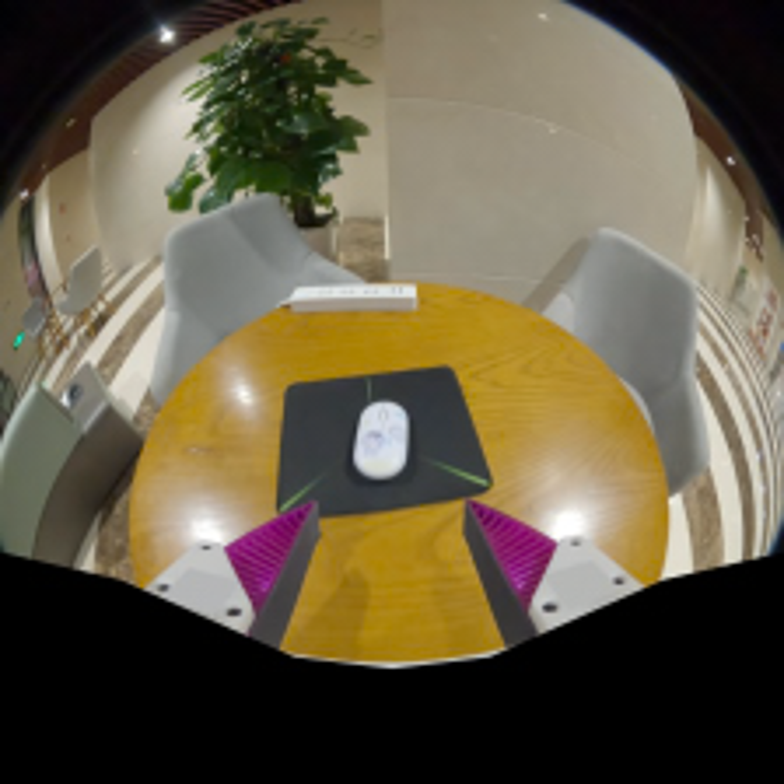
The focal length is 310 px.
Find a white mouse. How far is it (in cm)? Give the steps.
Pixel: (383, 435)
Edges: (355, 441), (407, 441)
Size in pixels = 407 - 355 = 52 px
True size: about 5.9 cm
Depth = focal length * true size / size in pixels = 310 * 5.9 / 52 = 35.2 cm
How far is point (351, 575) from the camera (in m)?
0.268
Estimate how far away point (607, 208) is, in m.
0.739
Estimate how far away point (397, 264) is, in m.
0.969
